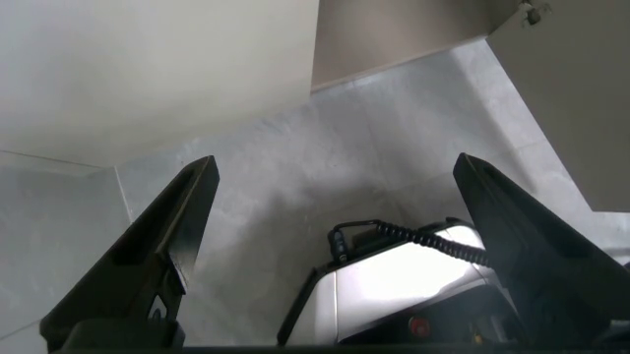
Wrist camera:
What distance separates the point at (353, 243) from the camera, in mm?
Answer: 508
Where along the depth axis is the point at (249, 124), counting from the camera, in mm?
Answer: 714
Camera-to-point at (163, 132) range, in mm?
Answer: 548
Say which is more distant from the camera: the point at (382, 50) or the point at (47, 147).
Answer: point at (382, 50)
